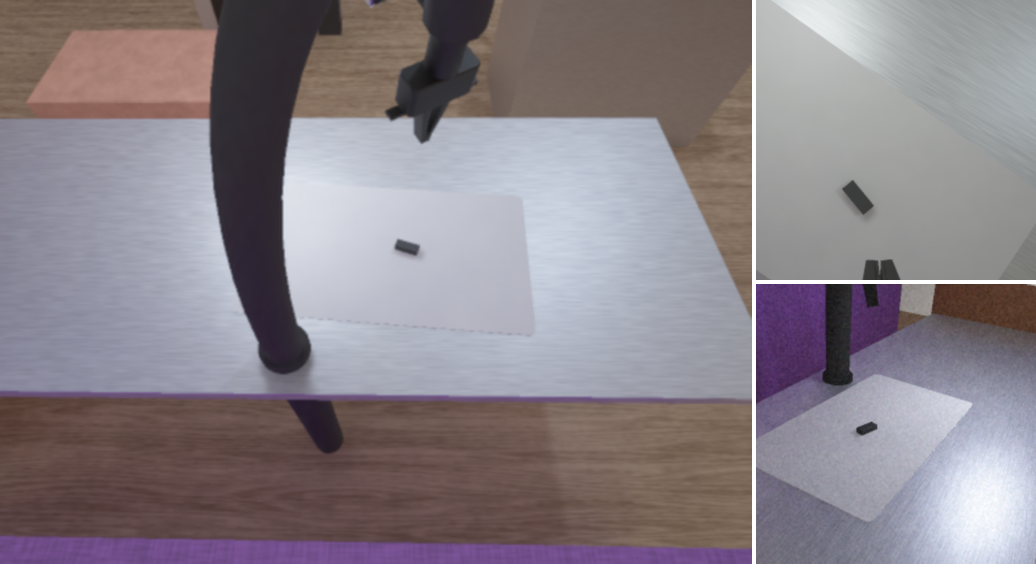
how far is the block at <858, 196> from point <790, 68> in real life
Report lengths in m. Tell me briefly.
Just about 0.210 m.
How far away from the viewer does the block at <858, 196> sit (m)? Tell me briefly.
Roughly 0.428 m.
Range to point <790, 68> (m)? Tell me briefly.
Roughly 0.436 m.
